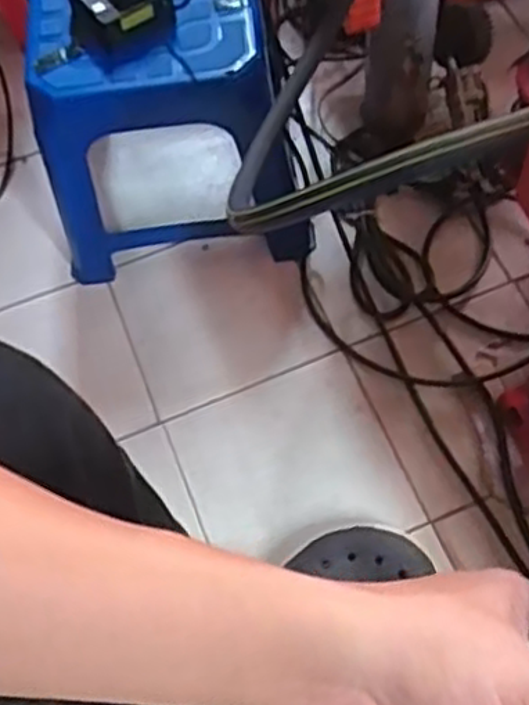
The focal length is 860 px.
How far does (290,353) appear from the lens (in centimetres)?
90.8

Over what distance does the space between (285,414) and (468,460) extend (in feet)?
0.622

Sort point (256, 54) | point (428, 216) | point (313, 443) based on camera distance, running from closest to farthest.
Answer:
point (256, 54) → point (313, 443) → point (428, 216)

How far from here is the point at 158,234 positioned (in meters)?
0.945

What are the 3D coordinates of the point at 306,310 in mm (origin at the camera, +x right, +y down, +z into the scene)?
(46, -45, 924)

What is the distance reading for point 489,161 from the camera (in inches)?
38.37

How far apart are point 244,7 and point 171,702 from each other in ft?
2.187

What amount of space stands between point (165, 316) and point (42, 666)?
0.678 meters

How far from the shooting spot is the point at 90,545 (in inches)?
11.33

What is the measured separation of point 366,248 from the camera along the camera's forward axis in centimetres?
94.4

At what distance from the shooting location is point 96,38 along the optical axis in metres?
0.785

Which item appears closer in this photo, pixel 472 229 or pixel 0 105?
pixel 472 229

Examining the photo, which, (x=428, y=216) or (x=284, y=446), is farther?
(x=428, y=216)

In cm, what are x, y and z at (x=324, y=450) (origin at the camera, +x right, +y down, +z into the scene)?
(6.2, 9.9, 87.6)

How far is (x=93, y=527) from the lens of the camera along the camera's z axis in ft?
0.962

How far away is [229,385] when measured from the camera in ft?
2.967

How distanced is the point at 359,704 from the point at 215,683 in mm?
48

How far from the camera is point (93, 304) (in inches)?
38.53

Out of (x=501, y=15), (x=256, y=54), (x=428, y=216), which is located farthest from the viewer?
(x=501, y=15)

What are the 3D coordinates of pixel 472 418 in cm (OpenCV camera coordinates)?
(20.7, 6.6, 85.0)

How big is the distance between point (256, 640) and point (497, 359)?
0.656 metres

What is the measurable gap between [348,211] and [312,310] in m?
0.124

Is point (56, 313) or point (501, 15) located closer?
point (56, 313)
